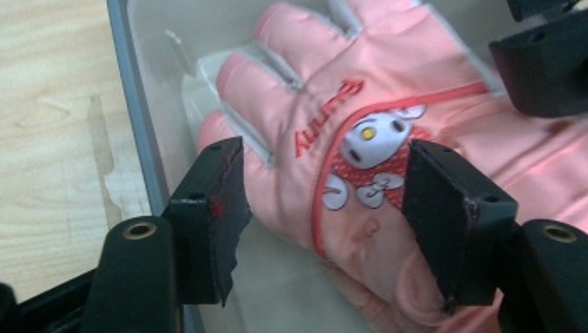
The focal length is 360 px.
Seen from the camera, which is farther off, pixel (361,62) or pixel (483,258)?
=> Pixel (361,62).
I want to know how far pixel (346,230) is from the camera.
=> ~11.0 centimetres.
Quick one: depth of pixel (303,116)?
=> ~11.5 centimetres.
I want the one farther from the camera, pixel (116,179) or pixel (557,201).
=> Pixel (116,179).
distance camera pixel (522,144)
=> ~9.1 centimetres.
